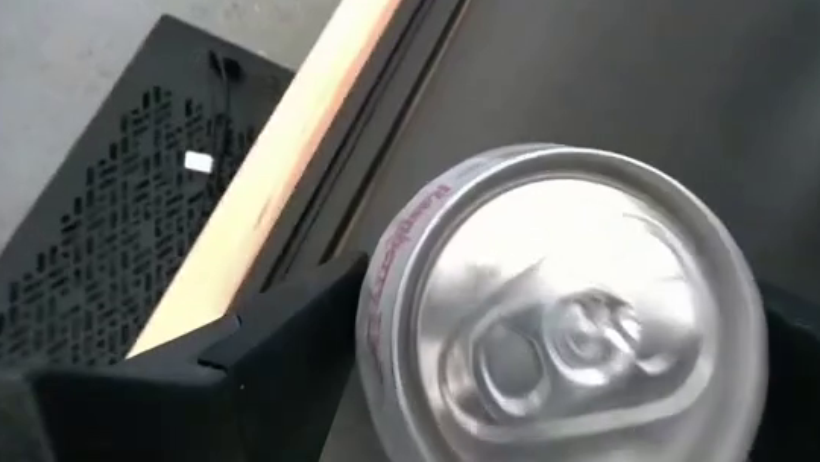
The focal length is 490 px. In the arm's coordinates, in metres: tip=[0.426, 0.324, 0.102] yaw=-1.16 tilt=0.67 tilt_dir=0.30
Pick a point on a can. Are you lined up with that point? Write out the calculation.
Can: at (562, 330)
Where the gripper would land if lowered straight down: (527, 279)
Offset right in the picture ≈ -0.001 m
Offset up in the picture ≈ -0.013 m
Picture right, in the arm's axes = (cos(yaw), sin(yaw)) = (cos(-1.16), sin(-1.16)) = (0.399, -0.917)
Picture up, in the arm's axes = (-sin(yaw), cos(yaw)) = (0.917, 0.399)
Move = offset right × picture right + offset up × picture up = -0.001 × (0.399, -0.917) + (-0.013) × (0.917, 0.399) = (-0.012, -0.004) m
Target = tip + move = (0.426, 0.324) + (-0.012, -0.004) = (0.414, 0.320) m
Length of the move = √((-0.012)² + (-0.004)²) = 0.013 m
Lined up (within 0.02 m)? 0.013 < 0.02, so yes
